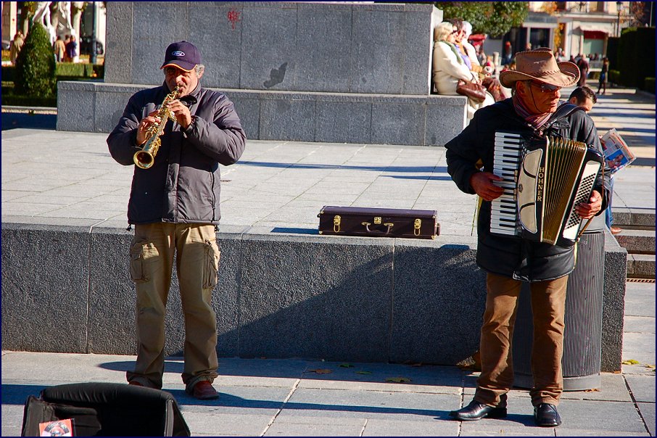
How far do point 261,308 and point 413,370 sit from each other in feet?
3.71

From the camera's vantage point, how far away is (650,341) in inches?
504

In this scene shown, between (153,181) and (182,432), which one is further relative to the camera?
(153,181)

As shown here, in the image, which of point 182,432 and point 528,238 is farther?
point 528,238

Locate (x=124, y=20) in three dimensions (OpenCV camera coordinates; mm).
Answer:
(-3251, -3159, 27797)

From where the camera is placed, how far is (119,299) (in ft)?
39.0

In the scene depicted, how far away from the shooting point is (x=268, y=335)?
11.9 metres

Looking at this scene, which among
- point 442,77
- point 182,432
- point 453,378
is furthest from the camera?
point 442,77

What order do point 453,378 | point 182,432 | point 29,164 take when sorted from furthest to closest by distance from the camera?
point 29,164
point 453,378
point 182,432

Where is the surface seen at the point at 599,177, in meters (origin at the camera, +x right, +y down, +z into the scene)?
(1.39, -0.21, 8.98)

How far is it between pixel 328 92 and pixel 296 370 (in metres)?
16.3

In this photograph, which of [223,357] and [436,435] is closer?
[436,435]

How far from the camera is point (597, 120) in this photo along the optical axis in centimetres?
4703

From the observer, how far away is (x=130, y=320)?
1193 cm

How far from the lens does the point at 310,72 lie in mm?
27469

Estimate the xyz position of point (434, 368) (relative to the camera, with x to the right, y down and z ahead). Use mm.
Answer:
(702, 996, 11609)

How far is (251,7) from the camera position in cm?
2717

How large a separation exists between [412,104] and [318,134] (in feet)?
5.05

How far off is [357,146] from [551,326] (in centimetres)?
1706

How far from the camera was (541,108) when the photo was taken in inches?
356

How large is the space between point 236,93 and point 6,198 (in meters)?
12.1

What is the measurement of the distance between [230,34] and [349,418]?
60.3 ft

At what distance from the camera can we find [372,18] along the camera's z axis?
27.1 metres
